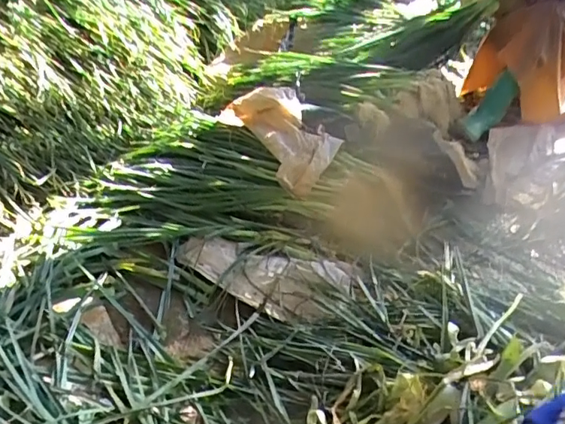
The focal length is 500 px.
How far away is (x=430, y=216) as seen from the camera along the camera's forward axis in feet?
4.719

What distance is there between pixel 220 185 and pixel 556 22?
156.1 centimetres

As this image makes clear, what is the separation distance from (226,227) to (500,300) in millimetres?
643

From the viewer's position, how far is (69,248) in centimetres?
119.9

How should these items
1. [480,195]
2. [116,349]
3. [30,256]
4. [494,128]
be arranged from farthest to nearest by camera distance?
[494,128], [480,195], [30,256], [116,349]

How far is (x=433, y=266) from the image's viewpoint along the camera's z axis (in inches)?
46.68

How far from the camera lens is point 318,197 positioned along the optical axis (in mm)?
1268

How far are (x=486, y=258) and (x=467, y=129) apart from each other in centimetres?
55.7

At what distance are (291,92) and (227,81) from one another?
0.416 meters

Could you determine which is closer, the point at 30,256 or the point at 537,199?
the point at 30,256

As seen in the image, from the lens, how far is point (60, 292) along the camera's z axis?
3.615 ft

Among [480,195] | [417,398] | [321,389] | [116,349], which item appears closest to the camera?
[417,398]

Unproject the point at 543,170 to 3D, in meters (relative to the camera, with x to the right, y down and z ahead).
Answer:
(0.875, -0.140, 1.667)

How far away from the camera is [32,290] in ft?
3.595

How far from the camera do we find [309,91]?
1309 mm

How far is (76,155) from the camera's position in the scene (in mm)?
1404

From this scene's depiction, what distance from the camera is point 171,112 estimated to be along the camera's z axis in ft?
5.246

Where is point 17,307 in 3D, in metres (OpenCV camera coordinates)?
(-0.566, 0.205, 1.064)

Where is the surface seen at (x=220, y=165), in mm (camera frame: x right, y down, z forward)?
(-160, -119, 1286)

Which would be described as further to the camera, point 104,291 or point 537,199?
point 537,199

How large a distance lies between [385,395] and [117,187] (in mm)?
880

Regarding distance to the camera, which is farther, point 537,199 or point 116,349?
point 537,199

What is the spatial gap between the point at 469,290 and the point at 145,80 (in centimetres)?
108.8
